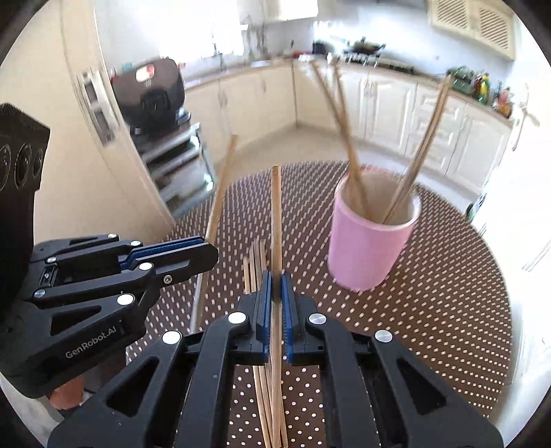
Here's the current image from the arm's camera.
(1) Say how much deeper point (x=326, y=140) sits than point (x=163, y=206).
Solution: approximately 144.8cm
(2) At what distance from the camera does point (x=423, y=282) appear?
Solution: approximately 20.9cm
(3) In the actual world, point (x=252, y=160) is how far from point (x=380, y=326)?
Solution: approximately 171.1cm
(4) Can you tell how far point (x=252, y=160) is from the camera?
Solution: approximately 173.9cm
